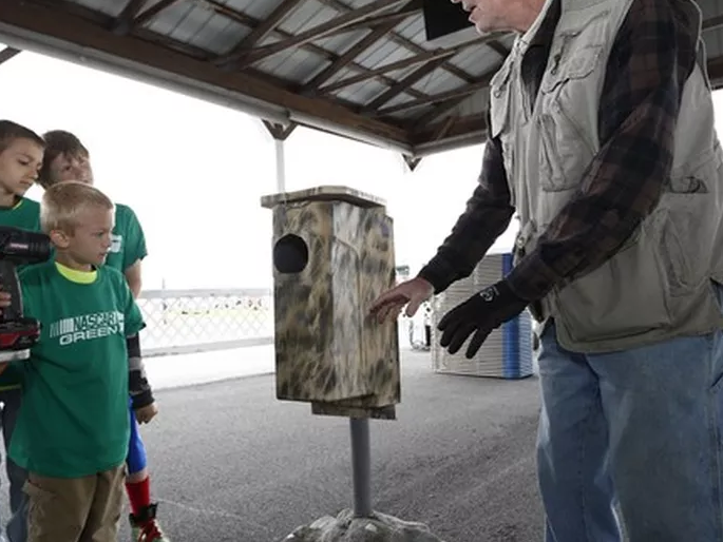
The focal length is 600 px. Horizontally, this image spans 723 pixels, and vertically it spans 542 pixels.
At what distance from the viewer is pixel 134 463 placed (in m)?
1.82

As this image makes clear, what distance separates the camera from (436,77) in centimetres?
953

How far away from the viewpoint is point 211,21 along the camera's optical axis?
644cm

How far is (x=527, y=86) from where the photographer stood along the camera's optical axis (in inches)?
41.2

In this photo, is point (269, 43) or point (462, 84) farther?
point (462, 84)

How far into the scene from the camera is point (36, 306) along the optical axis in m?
1.26

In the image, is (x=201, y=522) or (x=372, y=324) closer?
(x=372, y=324)

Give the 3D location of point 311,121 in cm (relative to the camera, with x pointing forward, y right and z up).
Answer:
(834, -71, 212)

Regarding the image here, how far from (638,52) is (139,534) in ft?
6.10

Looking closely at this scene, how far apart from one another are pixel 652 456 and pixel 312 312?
79cm

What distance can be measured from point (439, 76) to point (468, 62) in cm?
48

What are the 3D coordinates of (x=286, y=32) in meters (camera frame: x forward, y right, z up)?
(7.10, -0.92, 2.90)

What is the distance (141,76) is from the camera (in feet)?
19.7

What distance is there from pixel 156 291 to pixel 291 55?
3.48 metres

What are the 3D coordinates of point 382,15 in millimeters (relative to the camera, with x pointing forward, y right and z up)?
(6751, 232, 2925)

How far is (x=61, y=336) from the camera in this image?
1.27 m

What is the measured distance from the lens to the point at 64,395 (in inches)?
49.7

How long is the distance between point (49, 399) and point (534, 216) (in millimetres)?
1070

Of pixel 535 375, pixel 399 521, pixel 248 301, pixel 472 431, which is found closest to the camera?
pixel 399 521

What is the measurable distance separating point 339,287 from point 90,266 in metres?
0.61

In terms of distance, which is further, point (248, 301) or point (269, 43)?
point (248, 301)

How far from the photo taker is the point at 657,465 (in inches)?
35.6

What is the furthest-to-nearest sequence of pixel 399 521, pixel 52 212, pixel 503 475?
pixel 503 475
pixel 399 521
pixel 52 212
